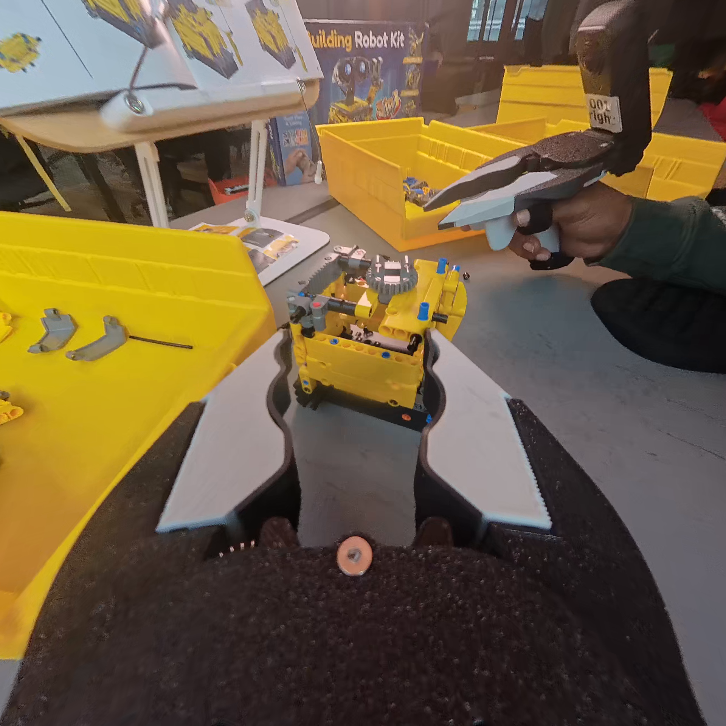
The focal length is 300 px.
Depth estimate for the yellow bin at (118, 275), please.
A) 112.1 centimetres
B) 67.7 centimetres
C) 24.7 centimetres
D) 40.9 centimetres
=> C) 24.7 centimetres
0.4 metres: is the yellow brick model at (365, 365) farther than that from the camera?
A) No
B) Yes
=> A) No
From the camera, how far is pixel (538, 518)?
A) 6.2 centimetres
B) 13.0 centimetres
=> A) 6.2 centimetres
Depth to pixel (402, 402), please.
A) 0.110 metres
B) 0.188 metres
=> B) 0.188 metres
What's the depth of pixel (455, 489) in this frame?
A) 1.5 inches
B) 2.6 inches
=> B) 2.6 inches
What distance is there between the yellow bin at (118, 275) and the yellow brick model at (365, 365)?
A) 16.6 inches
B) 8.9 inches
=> B) 8.9 inches
